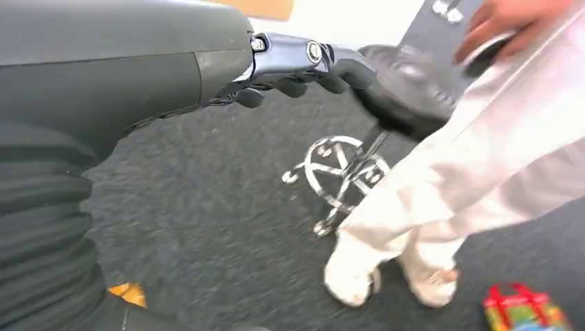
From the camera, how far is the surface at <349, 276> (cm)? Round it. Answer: About 82cm
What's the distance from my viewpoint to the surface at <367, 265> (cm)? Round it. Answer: About 81cm
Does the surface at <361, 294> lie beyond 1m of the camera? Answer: No
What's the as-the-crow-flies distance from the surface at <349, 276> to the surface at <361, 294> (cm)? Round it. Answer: About 6cm
